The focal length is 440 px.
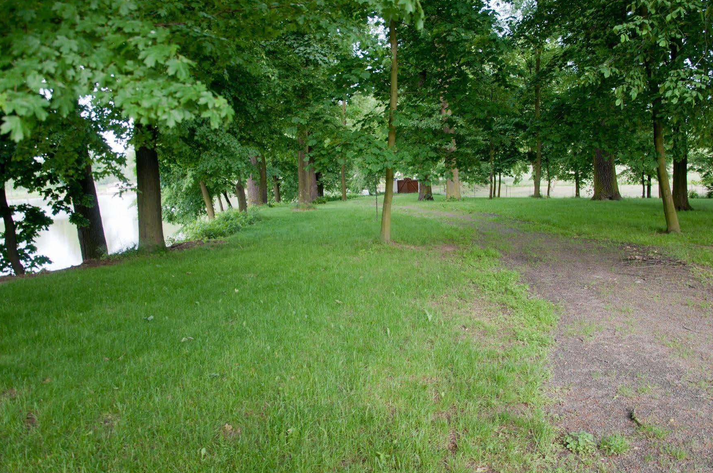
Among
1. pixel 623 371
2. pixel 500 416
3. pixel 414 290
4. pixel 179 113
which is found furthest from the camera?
pixel 414 290

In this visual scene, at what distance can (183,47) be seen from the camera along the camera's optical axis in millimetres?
3846

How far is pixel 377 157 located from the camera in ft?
27.7

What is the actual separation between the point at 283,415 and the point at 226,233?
1154cm

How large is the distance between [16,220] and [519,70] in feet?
39.0

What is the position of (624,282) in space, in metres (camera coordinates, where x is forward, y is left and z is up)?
(6.41, -3.82, -0.65)

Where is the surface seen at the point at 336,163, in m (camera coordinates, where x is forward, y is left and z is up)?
(9.06, 0.41, 1.48)

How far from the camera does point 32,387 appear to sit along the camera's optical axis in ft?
10.8

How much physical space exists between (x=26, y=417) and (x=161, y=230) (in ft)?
26.4

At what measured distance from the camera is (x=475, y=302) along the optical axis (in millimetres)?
5577

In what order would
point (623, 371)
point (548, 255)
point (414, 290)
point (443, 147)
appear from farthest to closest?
point (443, 147), point (548, 255), point (414, 290), point (623, 371)

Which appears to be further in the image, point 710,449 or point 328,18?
point 328,18

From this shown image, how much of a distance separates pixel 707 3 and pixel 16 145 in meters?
10.3

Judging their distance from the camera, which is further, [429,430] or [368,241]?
[368,241]

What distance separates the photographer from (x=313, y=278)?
6664 mm

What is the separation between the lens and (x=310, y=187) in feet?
86.1

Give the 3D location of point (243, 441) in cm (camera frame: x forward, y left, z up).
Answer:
(267, 68, -124)

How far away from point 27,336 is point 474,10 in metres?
8.92

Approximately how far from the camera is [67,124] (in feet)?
15.8

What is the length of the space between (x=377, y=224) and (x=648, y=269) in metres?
7.58

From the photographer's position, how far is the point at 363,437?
108 inches

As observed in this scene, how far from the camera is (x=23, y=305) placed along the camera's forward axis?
5.58m

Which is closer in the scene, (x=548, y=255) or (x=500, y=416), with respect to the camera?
(x=500, y=416)
